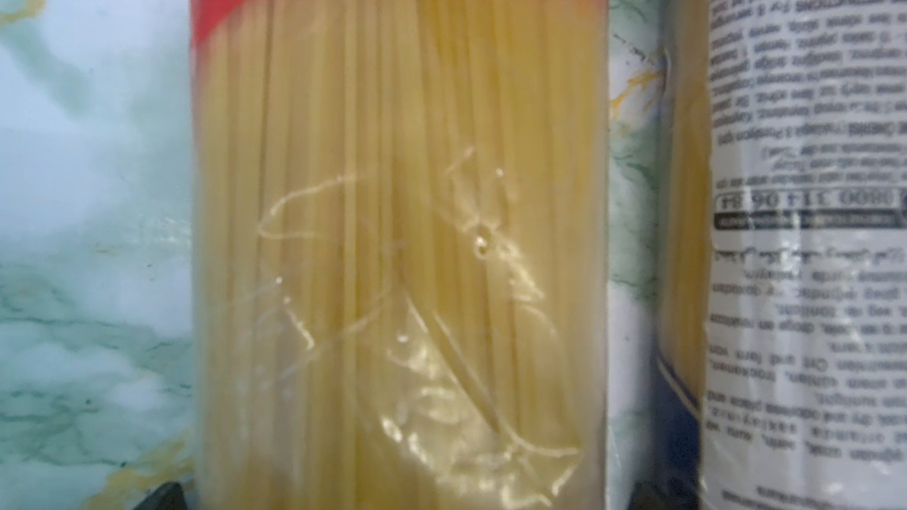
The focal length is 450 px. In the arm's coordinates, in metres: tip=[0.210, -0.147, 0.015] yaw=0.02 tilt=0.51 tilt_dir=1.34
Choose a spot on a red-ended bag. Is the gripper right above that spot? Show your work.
Red-ended bag: at (394, 223)
Spot straight below the gripper: (399, 507)
Offset right in the image ~ -0.005 m
Offset up in the image ~ 0.054 m
Image right, in the arm's axes = (cos(yaw), sin(yaw)) = (cos(0.02), sin(0.02)) = (1.000, 0.020)
Image up, in the arm's axes = (-sin(yaw), cos(yaw)) = (-0.020, 1.000)
Move = offset right * image right + offset up * image up = -0.005 * (1.000, 0.020) + 0.054 * (-0.020, 1.000) = (-0.006, 0.054) m
Target = tip + move = (0.210, -0.147) + (-0.006, 0.054) = (0.204, -0.093) m
Length of the move = sqrt((-0.006)**2 + 0.054**2) = 0.054 m
Lined up (within 0.02 m)? 0.054 >= 0.02, so no
